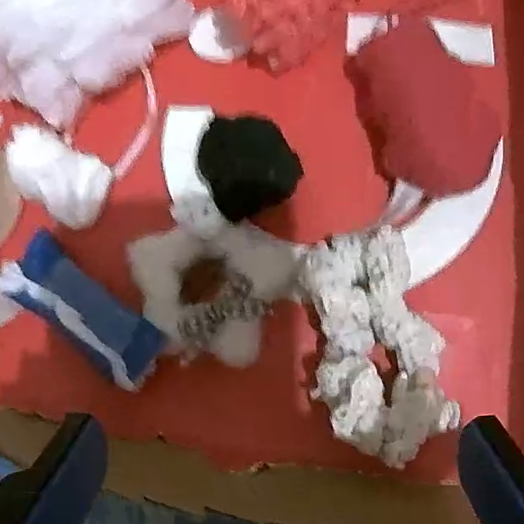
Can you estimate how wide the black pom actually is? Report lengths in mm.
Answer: 31 millimetres.
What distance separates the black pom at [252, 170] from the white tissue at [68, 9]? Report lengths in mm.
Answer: 95 millimetres.
